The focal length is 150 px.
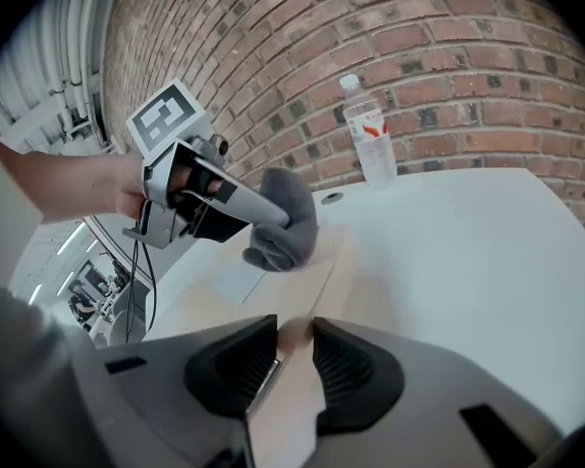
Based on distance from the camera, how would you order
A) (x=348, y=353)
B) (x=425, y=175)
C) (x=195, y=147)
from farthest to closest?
(x=425, y=175) > (x=195, y=147) > (x=348, y=353)

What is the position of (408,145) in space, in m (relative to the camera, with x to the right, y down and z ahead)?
(0.259, -0.204, 0.273)

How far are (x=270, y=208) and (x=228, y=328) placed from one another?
0.349 feet

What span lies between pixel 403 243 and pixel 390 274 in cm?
5.3

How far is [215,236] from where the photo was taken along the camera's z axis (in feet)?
0.640

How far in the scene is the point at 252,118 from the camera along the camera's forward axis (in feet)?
1.329

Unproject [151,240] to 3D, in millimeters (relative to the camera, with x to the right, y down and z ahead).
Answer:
(-151, 5, 131)

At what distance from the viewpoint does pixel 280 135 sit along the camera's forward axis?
40.8cm

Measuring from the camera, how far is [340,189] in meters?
0.394

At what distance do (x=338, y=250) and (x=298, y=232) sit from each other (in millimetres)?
90

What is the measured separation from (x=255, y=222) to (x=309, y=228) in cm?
6.1

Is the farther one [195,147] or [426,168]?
[426,168]

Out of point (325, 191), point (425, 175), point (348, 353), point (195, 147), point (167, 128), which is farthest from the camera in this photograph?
point (325, 191)

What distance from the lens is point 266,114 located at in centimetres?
37.9

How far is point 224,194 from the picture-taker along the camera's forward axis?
12.8cm

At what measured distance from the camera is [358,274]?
178 millimetres

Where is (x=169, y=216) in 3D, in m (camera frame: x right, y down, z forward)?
(-0.123, -0.018, 0.130)

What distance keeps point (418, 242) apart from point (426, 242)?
0.010 meters

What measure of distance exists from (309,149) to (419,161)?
11.15 inches

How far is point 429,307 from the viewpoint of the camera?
106 mm

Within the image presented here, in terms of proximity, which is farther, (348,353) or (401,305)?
(401,305)

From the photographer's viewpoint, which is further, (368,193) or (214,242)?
(214,242)

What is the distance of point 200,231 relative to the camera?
0.187 meters
